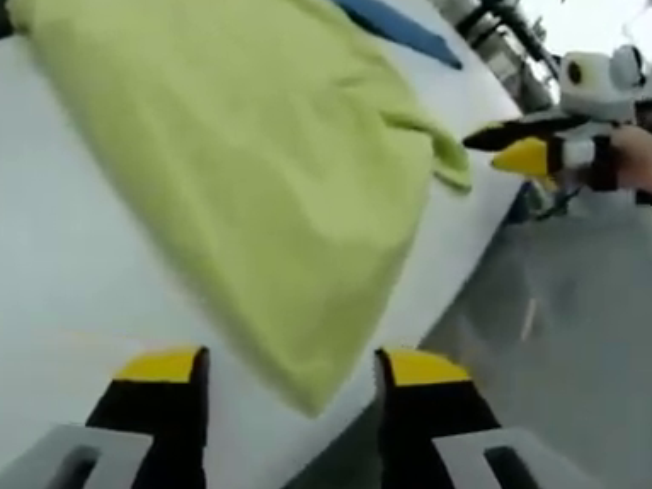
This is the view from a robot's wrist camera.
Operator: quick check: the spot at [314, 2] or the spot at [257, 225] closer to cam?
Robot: The spot at [257, 225].
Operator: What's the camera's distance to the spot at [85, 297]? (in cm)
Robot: 10.5 cm.
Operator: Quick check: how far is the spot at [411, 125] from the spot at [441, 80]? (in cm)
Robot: 20.4 cm.
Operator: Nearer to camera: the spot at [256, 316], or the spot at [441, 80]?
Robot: The spot at [256, 316].
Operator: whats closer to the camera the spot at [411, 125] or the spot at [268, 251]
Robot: The spot at [268, 251].
